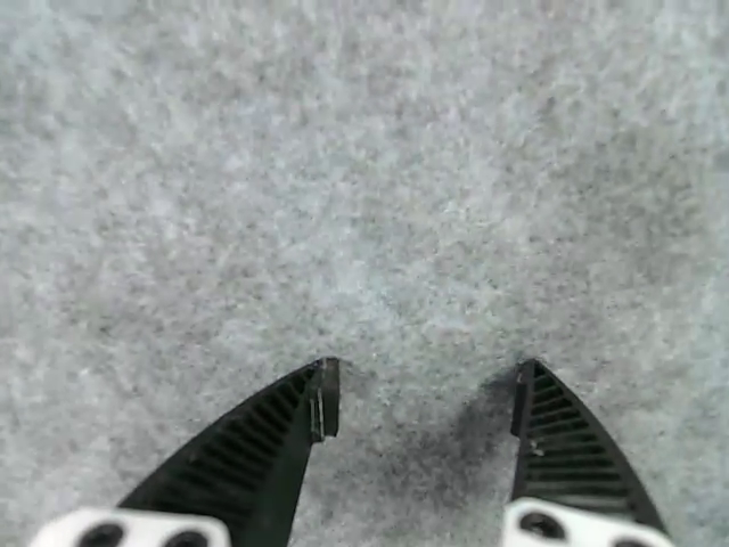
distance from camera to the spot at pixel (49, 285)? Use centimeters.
11.1 centimeters
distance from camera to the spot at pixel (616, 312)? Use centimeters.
11.8 centimeters
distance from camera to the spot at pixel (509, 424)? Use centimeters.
12.7 centimeters
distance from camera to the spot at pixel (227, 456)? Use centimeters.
9.0 centimeters
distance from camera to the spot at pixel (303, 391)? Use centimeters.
11.2 centimeters
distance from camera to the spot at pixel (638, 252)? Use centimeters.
11.2 centimeters
